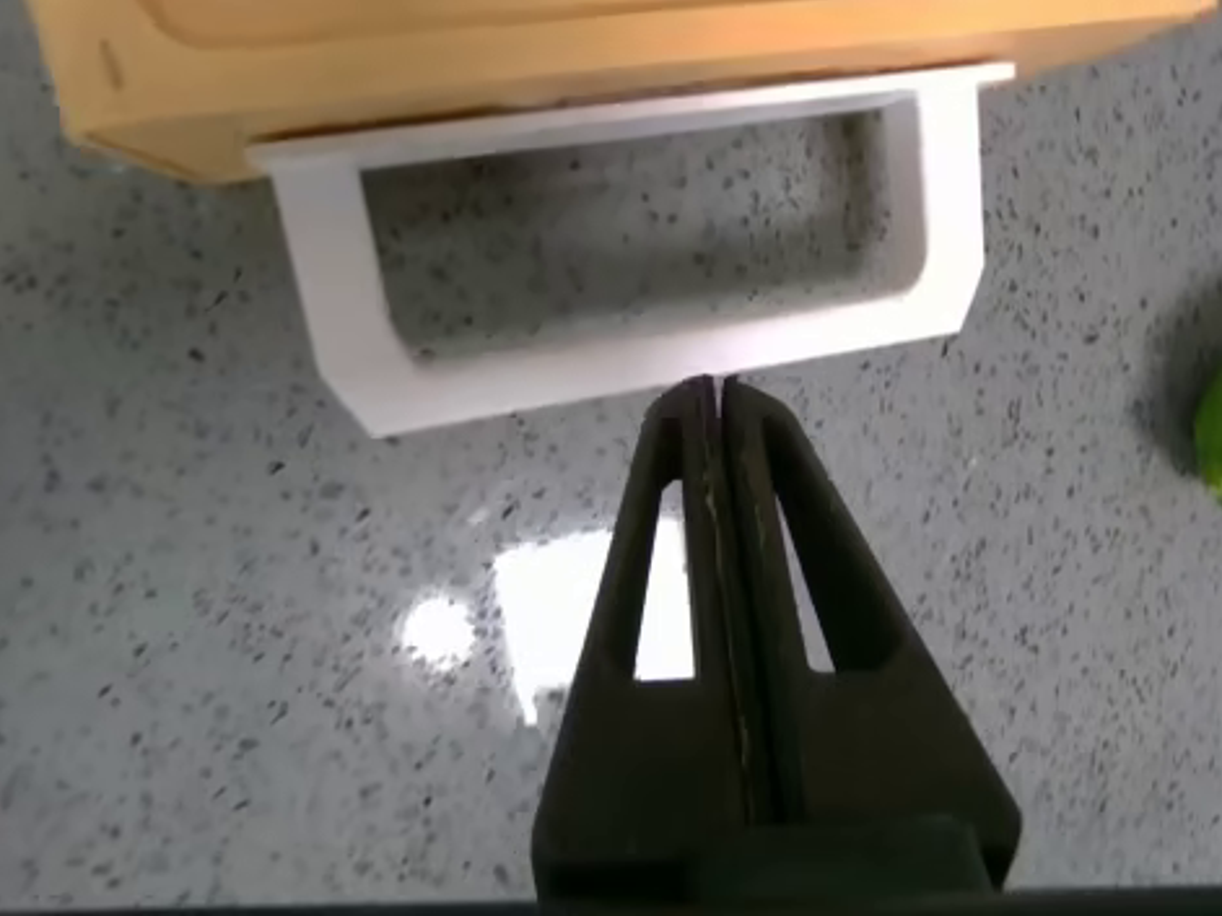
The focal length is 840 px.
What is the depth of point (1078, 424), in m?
0.255
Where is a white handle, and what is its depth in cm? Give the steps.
Pixel: (406, 395)
Opposite edges: (302, 292), (978, 205)
Size in pixels = sqrt((978 - 302)**2 + (292 - 205)**2) = 682 px
Physical size ~ 14.3 cm
Distance from the camera = focal length * physical size / size in pixels = 840 * 14.3 / 682 = 17.6 cm
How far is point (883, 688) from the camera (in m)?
0.078
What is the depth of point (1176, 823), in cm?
29.8
